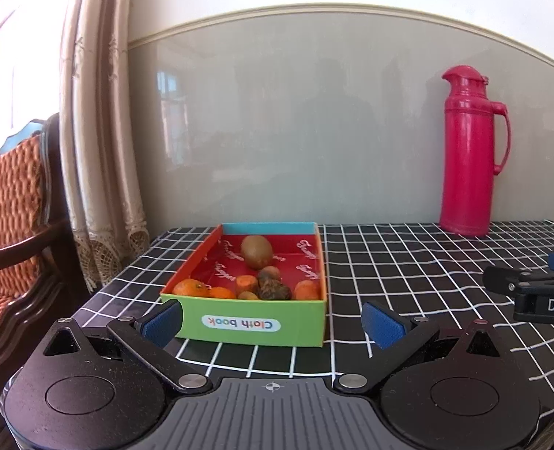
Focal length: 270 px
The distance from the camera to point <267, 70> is 577 mm.
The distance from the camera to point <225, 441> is 40 mm.
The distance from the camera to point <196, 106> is 623 mm.
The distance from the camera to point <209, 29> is 555 mm.
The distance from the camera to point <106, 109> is 551 mm.
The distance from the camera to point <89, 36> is 438 mm.
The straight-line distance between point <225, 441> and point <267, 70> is 677 mm.
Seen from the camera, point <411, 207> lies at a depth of 627 mm.
